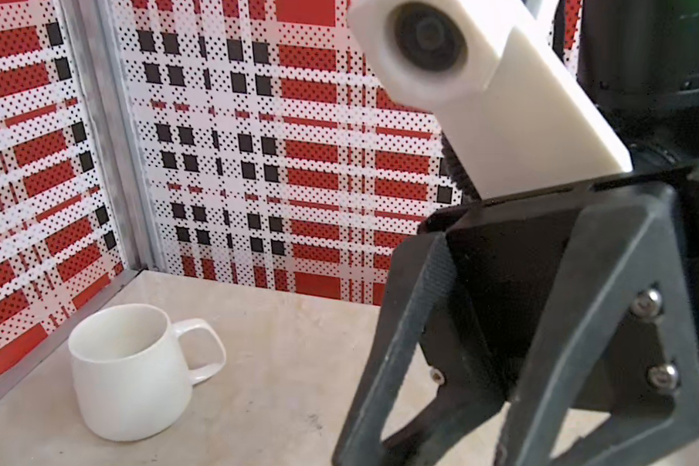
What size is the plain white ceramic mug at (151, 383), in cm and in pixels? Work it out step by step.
Actual size: about 11.3 cm
Edge pixels: (140, 303), (158, 433)
Size in pixels = sqrt((158 - 140)^2 + (433 - 303)^2) = 131 px
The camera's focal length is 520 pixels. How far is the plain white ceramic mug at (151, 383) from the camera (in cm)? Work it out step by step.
Distance from the camera = focal length * actual size / size in pixels = 520 * 11.3 / 131 = 44.9 cm
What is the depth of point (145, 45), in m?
0.611
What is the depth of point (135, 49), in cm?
61.5
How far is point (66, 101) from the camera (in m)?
0.600
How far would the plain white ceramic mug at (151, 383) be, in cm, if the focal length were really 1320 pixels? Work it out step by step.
Distance from the camera = focal length * actual size / size in pixels = 1320 * 11.3 / 131 = 113.9 cm
